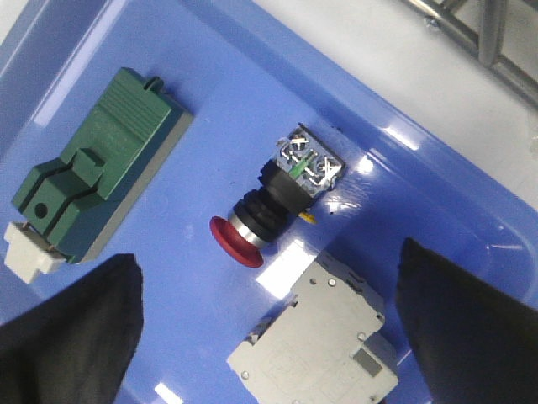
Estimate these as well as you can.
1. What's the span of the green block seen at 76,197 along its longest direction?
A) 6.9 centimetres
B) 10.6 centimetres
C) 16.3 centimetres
B
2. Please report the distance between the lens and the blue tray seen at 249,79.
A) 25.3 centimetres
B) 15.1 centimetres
A
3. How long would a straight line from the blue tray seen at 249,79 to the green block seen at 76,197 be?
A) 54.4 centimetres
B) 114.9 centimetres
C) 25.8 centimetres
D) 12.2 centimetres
D
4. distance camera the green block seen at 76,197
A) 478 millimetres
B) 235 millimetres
B
